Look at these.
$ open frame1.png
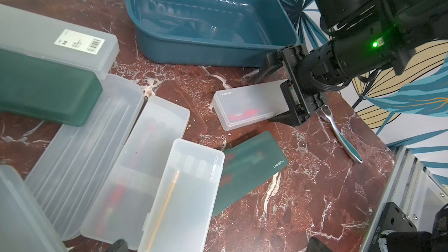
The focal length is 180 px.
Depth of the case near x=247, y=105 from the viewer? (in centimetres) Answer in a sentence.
The case near x=247, y=105 is at a depth of 34.8 cm.

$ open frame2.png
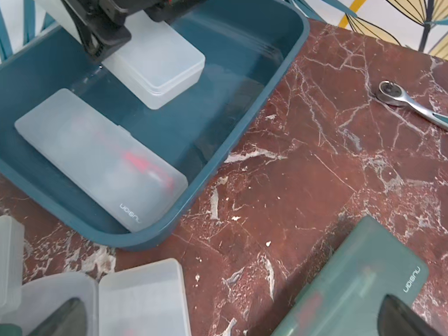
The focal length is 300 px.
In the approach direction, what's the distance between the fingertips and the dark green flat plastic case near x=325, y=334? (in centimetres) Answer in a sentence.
The along-axis distance from the fingertips to the dark green flat plastic case near x=325, y=334 works out to 8.3 cm.

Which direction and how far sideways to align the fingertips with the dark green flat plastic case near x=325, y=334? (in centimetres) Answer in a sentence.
I need to move sideways to line up with the dark green flat plastic case near x=325, y=334, and the move is 7.6 cm right.

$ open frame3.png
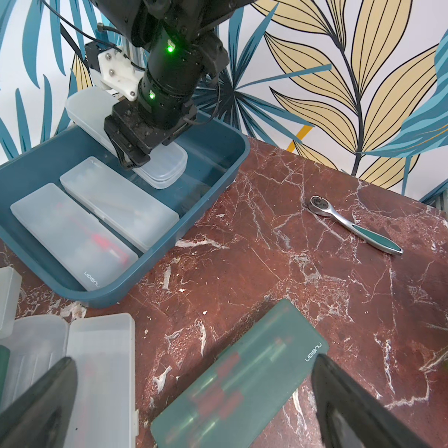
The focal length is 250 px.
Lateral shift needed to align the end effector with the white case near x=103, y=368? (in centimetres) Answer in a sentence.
To be in line with the white case near x=103, y=368, the fingertips should slide 9.4 cm left.

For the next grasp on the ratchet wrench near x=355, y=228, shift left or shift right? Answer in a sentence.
Relative to my fingers, the ratchet wrench near x=355, y=228 is on my right.

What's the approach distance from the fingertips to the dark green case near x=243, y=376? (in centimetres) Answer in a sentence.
Only counting the approach direction, the dark green case near x=243, y=376 is forward of the fingertip plane by 10.3 cm.

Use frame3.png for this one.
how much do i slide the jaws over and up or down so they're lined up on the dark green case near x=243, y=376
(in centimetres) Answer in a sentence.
To aim the arm at the dark green case near x=243, y=376, jog it 5.2 cm right and 16.4 cm down.

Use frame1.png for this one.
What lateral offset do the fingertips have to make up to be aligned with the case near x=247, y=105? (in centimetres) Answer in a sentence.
The side offset from the fingertips to the case near x=247, y=105 works out to 5.9 cm right.

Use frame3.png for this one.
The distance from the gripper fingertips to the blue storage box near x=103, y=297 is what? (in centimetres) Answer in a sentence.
Measured at the fingertips, my distance to the blue storage box near x=103, y=297 is 19.2 cm.

